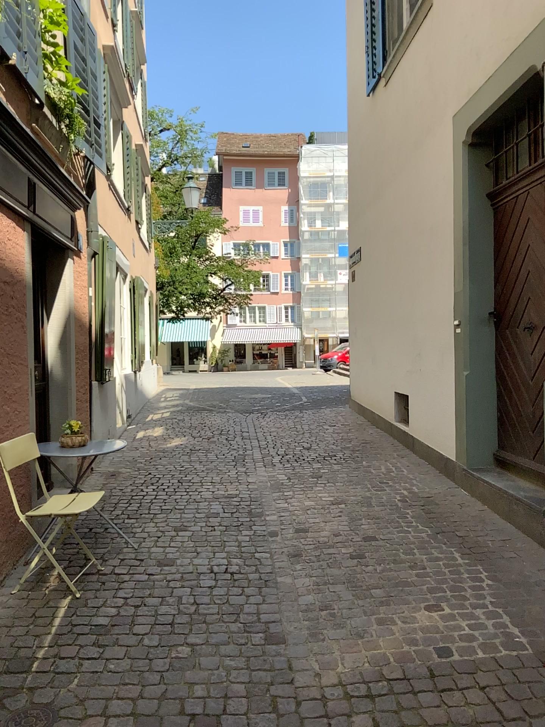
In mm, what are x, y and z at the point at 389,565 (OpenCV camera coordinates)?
(675, 1194, 3549)

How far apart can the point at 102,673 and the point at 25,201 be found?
2773mm

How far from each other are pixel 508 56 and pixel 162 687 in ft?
14.0

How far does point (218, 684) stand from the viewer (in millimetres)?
2441

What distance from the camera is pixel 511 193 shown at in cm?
472

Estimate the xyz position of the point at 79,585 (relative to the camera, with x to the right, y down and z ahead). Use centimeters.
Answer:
(-105, 121, 328)

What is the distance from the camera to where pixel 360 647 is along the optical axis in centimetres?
269

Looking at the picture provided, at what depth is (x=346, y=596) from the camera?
125 inches

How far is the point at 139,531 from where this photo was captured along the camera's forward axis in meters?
4.13

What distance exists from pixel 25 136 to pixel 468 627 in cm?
370

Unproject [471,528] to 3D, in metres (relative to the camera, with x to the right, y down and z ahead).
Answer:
(1.34, 1.13, 4.09)

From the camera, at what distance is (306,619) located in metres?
2.95

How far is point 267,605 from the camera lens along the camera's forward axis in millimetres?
3107

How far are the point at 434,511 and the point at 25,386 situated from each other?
297 cm

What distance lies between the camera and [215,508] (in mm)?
4688

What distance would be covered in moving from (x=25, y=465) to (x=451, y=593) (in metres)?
2.46

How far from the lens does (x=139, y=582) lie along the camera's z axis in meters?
3.34

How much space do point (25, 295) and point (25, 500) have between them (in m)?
1.27
